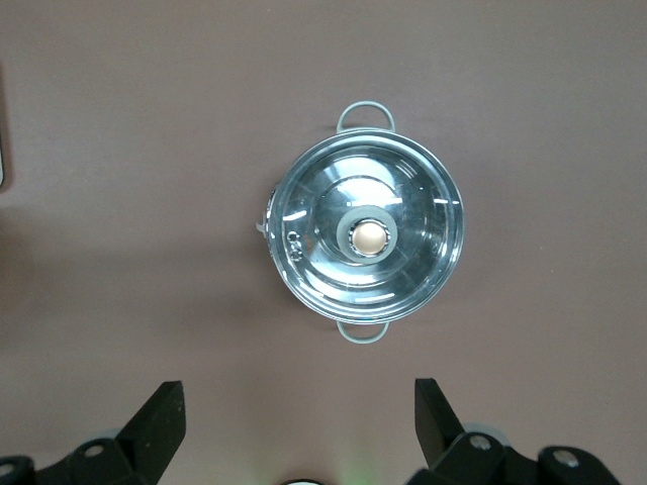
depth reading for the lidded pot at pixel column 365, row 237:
17 inches
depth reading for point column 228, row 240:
24 inches
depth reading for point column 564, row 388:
26 inches
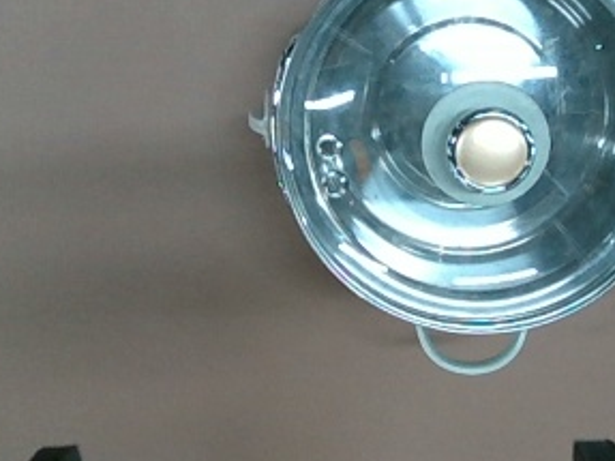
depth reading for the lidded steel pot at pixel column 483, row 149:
17 inches
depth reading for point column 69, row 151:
25 inches
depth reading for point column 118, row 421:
27 inches
